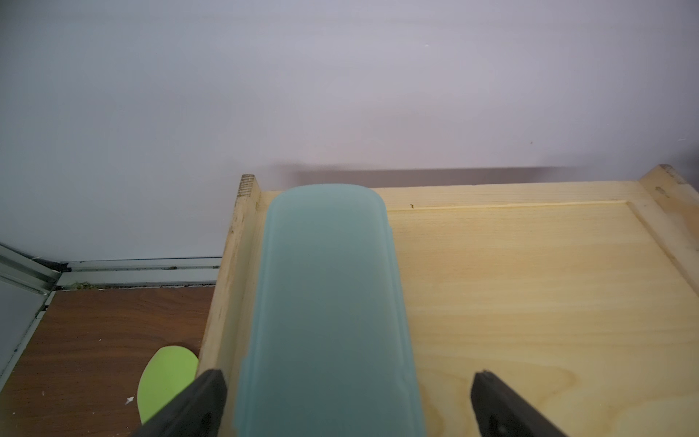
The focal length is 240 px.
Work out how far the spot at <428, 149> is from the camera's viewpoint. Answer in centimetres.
Approx. 23.6 cm
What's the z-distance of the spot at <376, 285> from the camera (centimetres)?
Approx. 12.2 cm
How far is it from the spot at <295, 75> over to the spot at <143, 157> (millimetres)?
Approx. 173 mm
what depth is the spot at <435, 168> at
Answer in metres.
Approx. 0.253 m
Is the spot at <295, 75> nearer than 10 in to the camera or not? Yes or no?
Yes
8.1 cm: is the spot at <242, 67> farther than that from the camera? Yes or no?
Yes
